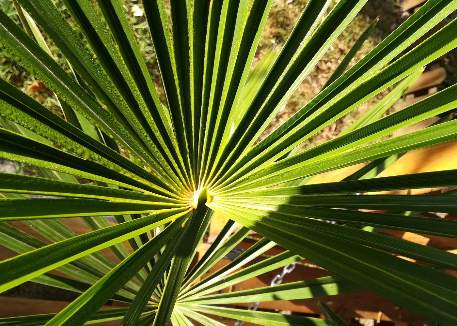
depth to the sunlit leaf blade near [283, 291]	65.8 cm.
3D dist the surface at [296, 52] to the sunlit leaf blade near [283, 291]	47.2 cm.
the surface at [287, 204] depth value	49.2 cm.
which farther the surface at [87, 208] or the surface at [296, 52]	The surface at [296, 52].
camera-to-surface at [77, 96] distance	44.4 cm.
